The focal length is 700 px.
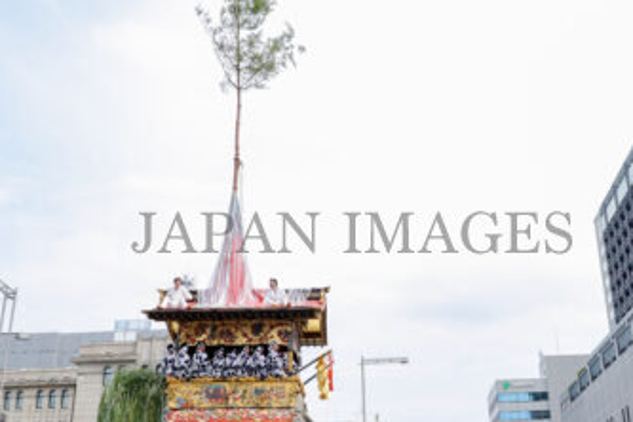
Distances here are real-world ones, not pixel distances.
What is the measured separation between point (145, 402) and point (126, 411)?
2.21ft

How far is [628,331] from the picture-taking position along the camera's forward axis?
67.9 meters

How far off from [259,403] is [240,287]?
3372mm

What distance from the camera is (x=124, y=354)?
3026 inches

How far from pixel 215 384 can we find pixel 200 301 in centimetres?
249

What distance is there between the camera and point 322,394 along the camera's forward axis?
21249mm

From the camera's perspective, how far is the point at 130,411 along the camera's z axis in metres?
23.1

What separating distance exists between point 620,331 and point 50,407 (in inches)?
2474

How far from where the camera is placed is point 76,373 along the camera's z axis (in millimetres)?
79758

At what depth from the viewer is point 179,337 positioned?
64.5ft

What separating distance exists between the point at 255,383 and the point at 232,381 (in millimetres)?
620

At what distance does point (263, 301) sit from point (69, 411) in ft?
223

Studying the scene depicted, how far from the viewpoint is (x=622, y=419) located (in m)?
68.0

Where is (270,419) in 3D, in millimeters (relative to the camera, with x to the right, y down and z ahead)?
(-1202, 5526, 18491)

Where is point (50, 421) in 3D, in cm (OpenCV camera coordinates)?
(-2974, 2359, 7943)

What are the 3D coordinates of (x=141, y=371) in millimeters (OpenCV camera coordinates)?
(-5817, 5374, 23569)

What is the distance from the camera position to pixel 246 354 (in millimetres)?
19210

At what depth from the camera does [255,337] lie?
19.7 m
